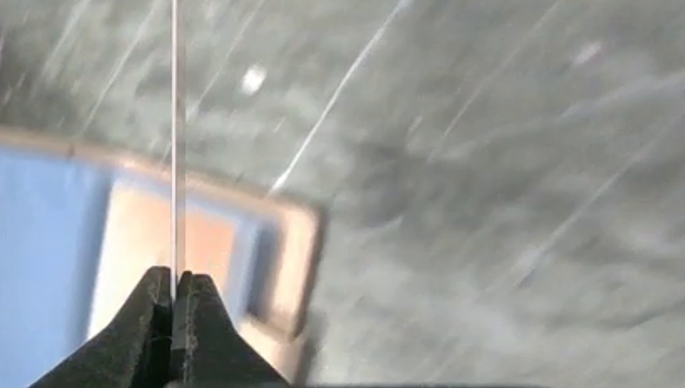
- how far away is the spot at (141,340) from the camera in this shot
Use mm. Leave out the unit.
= 98
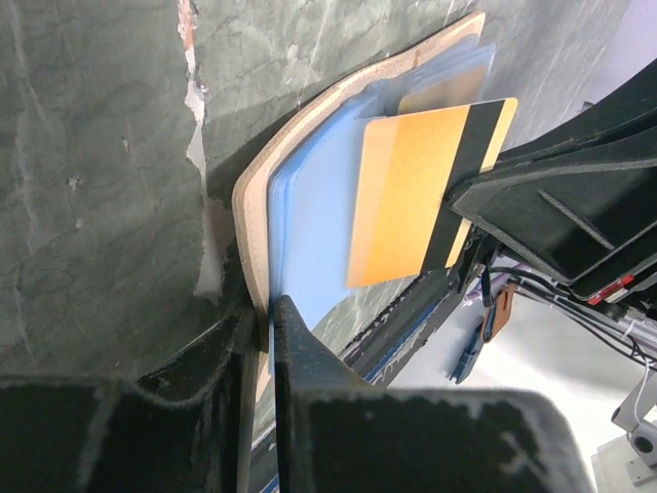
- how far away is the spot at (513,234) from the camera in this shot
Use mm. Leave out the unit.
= 196
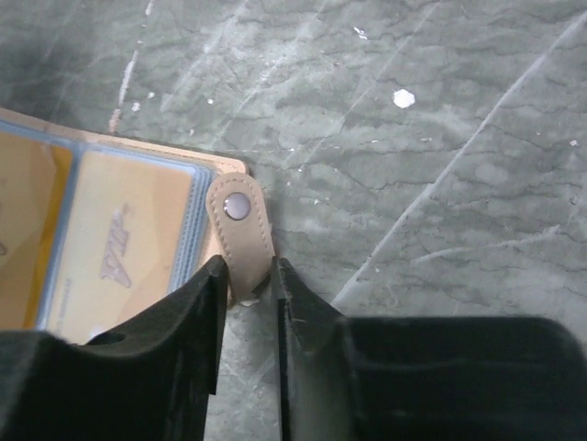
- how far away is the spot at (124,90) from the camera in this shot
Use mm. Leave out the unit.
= 173
